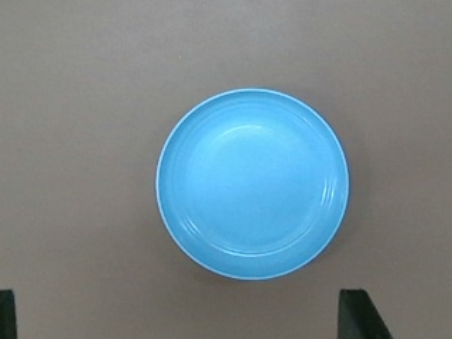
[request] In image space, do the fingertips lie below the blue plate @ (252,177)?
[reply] yes
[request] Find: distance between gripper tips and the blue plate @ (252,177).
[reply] 16.4 inches
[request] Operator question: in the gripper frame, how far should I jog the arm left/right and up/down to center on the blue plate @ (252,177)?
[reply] right: 2.0 inches; down: 2.4 inches
